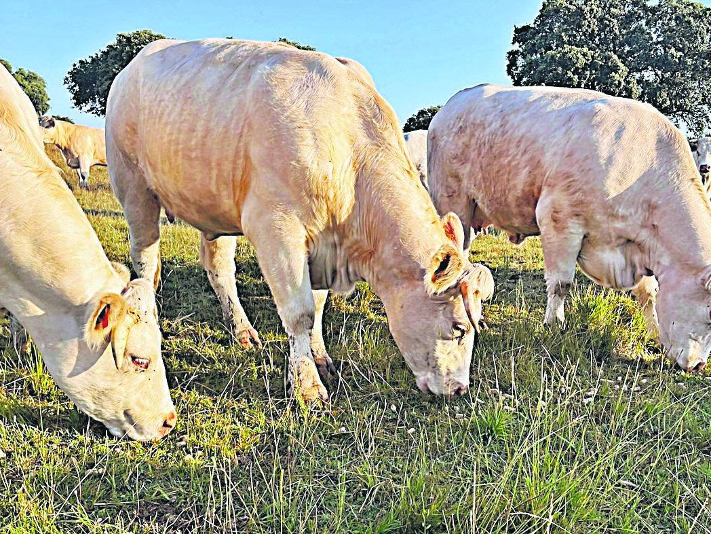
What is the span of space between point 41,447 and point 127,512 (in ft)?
2.52

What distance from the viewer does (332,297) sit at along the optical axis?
21.7ft

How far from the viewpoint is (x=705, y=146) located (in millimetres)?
12079

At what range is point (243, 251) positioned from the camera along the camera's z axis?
8.36 metres

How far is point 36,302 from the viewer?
3181 millimetres

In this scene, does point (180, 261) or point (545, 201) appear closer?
point (545, 201)

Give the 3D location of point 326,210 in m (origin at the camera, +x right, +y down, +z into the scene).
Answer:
(-0.19, -0.38, 4.10)

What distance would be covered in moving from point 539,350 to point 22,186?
3.98m

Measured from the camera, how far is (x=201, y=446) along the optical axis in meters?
3.60

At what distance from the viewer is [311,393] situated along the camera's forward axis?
13.6 feet

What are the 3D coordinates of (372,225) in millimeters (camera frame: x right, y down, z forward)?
(112, -280, 4085)

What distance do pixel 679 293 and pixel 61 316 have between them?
181 inches

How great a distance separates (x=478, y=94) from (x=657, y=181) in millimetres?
2504

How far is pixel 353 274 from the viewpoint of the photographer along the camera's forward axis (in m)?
4.40

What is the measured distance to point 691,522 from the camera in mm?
3029

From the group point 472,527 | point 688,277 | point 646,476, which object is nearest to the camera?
point 472,527

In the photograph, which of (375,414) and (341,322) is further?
(341,322)

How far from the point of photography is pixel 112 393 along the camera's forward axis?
11.0ft

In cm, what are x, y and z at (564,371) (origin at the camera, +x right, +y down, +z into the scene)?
(166, 83, 480)

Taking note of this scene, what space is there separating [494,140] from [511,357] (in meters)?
2.69

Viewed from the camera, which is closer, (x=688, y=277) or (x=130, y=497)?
(x=130, y=497)

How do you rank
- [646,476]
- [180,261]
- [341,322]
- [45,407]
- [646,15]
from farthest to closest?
[646,15], [180,261], [341,322], [45,407], [646,476]

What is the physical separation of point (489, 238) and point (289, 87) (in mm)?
7892
